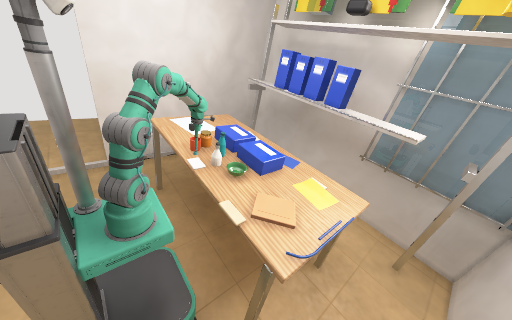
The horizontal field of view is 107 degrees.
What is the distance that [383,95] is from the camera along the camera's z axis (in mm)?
1879

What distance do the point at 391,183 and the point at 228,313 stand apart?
189.5cm

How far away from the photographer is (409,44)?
1665 millimetres

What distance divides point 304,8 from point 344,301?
273.7 centimetres

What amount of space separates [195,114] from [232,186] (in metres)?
0.451

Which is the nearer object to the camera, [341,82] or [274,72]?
[341,82]

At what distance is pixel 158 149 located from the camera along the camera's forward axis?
5.977 ft

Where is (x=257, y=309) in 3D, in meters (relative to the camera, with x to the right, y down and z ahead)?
(0.007, 0.706, 0.902)

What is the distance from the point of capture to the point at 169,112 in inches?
95.06

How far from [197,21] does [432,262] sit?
11.363 feet

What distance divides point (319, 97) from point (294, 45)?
111.0 cm

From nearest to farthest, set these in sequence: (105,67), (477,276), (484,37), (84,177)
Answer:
(84,177)
(484,37)
(477,276)
(105,67)

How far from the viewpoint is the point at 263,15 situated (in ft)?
8.456

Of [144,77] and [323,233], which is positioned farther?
[323,233]

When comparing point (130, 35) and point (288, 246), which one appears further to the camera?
point (130, 35)

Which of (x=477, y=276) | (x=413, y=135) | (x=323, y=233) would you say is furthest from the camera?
(x=477, y=276)

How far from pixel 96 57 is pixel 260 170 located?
1877mm

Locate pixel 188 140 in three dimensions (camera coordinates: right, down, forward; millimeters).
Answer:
(-530, -153, 1498)

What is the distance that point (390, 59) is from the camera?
5.854ft

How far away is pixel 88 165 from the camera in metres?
2.104

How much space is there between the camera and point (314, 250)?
838 millimetres

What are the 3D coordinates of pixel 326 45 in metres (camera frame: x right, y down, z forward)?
(0.812, -1.319, 2.200)

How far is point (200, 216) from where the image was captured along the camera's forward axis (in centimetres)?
185.6
